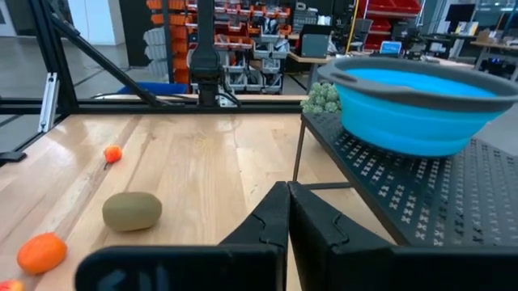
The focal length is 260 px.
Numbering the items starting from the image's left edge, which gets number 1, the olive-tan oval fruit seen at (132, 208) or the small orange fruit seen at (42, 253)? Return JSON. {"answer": "the small orange fruit"}
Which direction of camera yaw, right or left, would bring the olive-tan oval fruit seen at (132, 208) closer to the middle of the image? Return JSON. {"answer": "left"}
